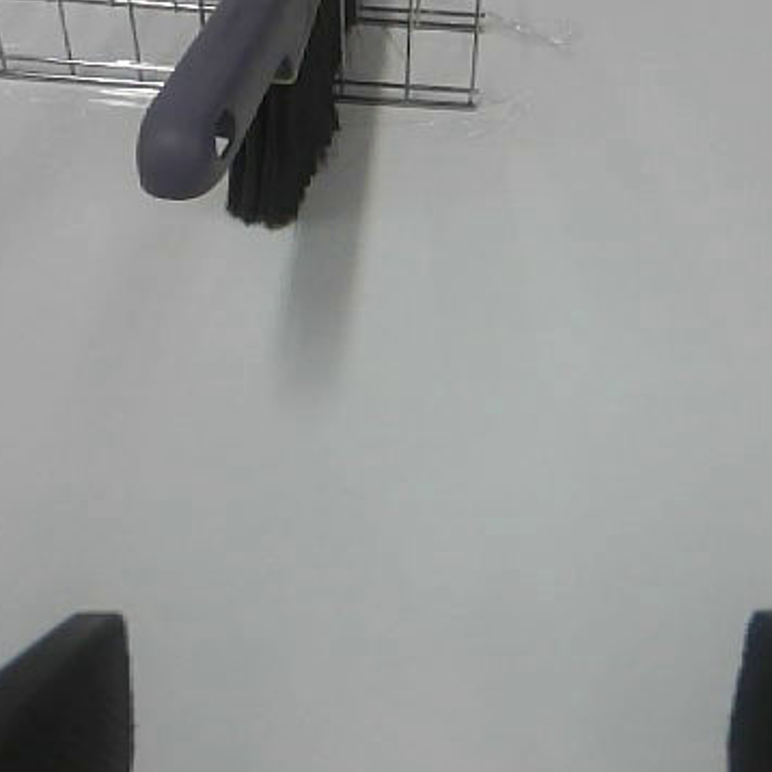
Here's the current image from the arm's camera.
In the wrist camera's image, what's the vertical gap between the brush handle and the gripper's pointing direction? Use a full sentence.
In the tool frame, the up-or-down offset from the tool line to the brush handle is 5.5 centimetres up.
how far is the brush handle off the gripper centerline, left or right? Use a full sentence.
The left-right offset of the brush handle with respect to the end effector is 6.1 centimetres left.
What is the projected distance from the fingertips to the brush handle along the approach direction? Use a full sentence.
For the fingertips to be even with the brush handle, the arm must advance 31.4 centimetres.
